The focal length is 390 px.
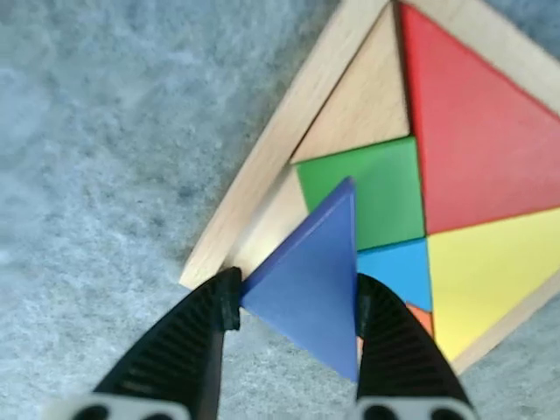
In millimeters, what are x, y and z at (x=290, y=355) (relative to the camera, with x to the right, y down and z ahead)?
(0, 62, 169)

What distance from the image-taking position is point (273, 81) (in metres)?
0.11

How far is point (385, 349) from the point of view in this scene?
9.1cm

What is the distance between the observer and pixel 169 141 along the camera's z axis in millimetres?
119

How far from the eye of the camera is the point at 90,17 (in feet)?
0.33

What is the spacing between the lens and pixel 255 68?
0.362 feet

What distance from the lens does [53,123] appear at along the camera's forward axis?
11.5 centimetres

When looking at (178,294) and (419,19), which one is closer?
(419,19)

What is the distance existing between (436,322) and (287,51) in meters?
0.11

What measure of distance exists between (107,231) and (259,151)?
6.1 cm

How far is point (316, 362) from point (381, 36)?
13.2 centimetres

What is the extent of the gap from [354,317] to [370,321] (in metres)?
0.01

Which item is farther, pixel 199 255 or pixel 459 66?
pixel 199 255

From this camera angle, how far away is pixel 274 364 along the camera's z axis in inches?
6.73

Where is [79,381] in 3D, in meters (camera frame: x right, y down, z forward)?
(-0.091, 0.074, 0.171)

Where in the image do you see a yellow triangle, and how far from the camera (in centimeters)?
[490, 272], 14.0 centimeters

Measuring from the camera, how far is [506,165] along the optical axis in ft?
0.39

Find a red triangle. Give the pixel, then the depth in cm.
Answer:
[472, 140], 11.5 cm

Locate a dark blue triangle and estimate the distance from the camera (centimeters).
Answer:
[311, 276], 11.0 centimeters

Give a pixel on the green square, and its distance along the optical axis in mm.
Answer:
[377,188], 120 mm

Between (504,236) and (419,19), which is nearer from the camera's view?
(419,19)
